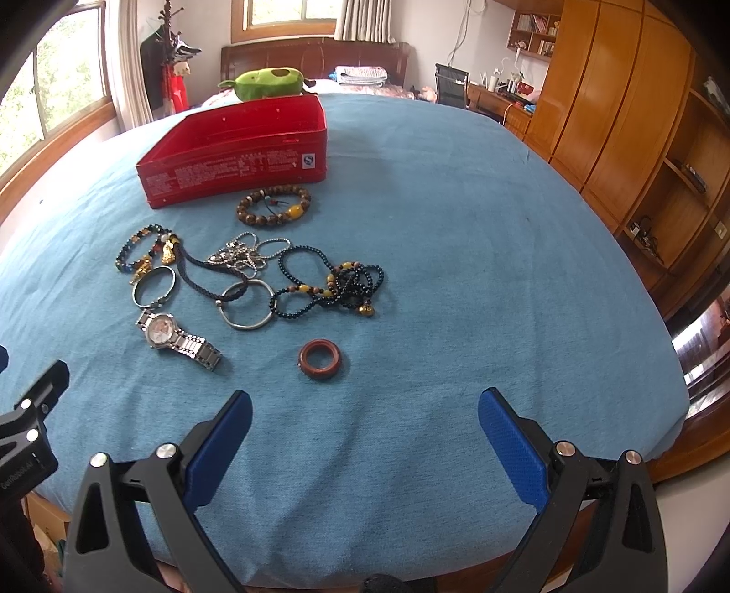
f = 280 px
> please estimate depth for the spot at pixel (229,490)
13.2 centimetres.
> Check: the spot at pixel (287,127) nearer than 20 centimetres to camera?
Nope.
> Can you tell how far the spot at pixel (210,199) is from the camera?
28.5 centimetres.
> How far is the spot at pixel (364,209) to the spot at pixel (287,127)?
29.4 centimetres.
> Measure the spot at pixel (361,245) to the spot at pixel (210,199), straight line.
20.1 centimetres.
